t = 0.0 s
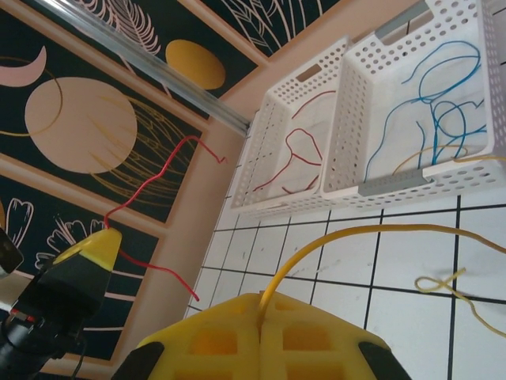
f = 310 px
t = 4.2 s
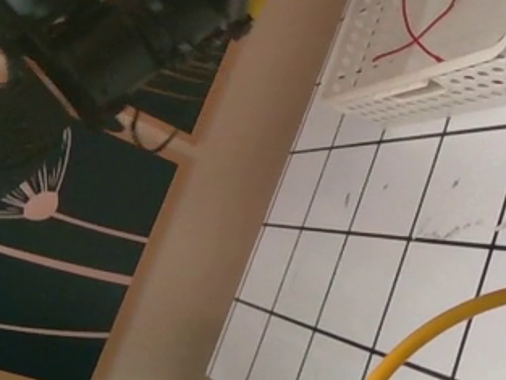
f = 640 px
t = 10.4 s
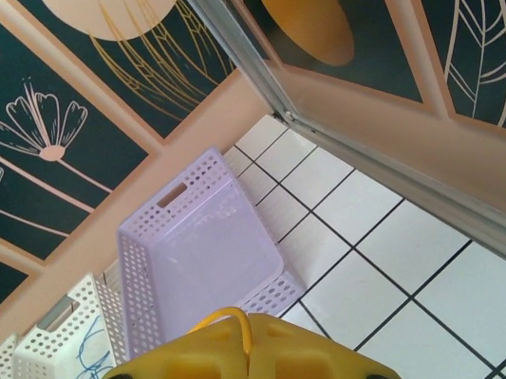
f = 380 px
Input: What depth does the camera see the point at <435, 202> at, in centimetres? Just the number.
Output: 48.2
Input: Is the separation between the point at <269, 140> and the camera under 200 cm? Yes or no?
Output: yes
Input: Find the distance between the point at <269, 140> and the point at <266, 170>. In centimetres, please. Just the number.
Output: 8.1
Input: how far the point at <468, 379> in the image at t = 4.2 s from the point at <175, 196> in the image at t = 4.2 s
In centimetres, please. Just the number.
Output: 51.5
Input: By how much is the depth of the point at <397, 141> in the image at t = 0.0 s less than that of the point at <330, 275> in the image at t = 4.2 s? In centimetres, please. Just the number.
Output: 15.8
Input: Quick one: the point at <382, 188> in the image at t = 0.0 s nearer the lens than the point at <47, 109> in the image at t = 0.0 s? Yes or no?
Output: yes
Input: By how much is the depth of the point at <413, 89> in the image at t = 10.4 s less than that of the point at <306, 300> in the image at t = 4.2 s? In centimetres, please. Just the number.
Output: 23.2
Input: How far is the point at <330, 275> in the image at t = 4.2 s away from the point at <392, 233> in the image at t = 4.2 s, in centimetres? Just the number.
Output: 9.2
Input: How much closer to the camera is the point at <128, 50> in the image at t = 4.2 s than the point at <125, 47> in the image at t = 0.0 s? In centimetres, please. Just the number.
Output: 44.1
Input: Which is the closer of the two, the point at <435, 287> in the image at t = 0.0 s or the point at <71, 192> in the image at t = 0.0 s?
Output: point at <435, 287> in the image at t = 0.0 s
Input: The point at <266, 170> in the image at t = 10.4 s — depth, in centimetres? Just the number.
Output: 69.5
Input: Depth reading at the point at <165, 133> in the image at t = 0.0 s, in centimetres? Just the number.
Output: 90.0
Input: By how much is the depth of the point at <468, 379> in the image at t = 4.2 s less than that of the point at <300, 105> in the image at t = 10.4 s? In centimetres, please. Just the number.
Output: 34.7
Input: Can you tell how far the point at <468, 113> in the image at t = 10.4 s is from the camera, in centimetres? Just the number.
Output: 37.7
